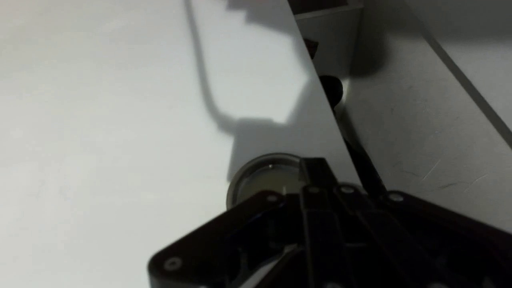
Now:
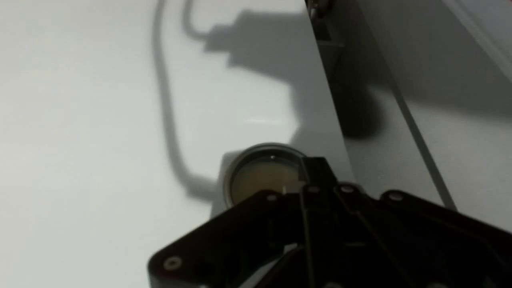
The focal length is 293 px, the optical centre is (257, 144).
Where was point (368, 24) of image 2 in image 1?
out of view
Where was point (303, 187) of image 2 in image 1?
on the gripper
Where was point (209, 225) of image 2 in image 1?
on the gripper
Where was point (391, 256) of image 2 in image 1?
on the gripper
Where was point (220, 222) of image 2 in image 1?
on the gripper
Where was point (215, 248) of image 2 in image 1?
on the gripper
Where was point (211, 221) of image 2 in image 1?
on the gripper
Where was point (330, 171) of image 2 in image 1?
on the gripper
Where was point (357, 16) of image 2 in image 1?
out of view
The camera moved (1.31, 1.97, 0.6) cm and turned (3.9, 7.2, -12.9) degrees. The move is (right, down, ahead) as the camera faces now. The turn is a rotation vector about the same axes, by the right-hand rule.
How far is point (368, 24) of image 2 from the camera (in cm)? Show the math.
Match in image 1: out of view, so can't triangulate
Depth by eye ≈ 49.2 cm
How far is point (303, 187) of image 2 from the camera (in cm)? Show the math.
Match in image 1: it moves with the camera, so can't triangulate
Depth by eye ≈ 13.0 cm
